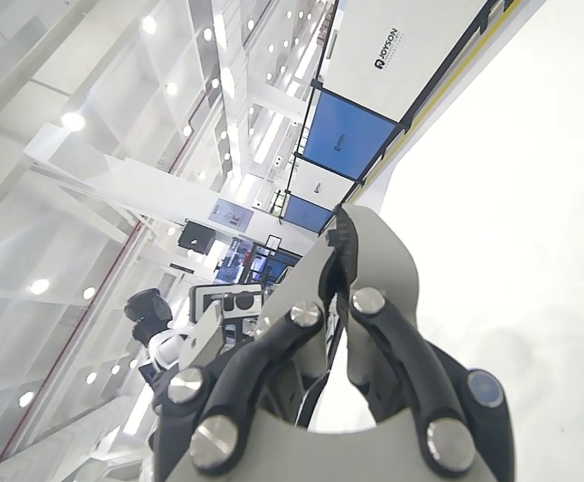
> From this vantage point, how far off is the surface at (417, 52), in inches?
Somewhere near 89.4 in.
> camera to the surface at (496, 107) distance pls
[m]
0.333 m or so.
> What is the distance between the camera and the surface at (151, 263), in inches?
Looks like 254.4 in.
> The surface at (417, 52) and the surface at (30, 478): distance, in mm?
That's roughly 7914 mm.
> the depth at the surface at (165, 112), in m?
That's 5.743 m.
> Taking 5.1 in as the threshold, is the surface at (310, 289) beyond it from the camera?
Nope
